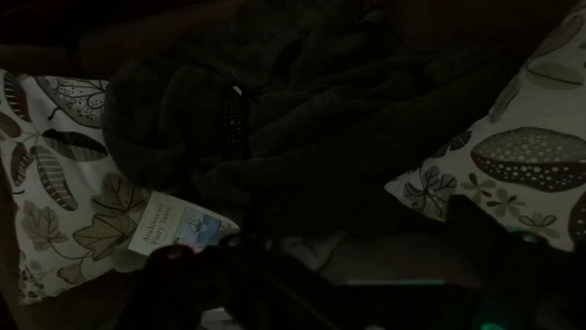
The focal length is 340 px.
The fairy-tale book lands on which side, left or right, if the image is flipped side-to-side?
A) right
B) left
A
Panning which way, right or left, would be a mistake if you want the fairy-tale book centred in the shot?
A) left
B) right
B
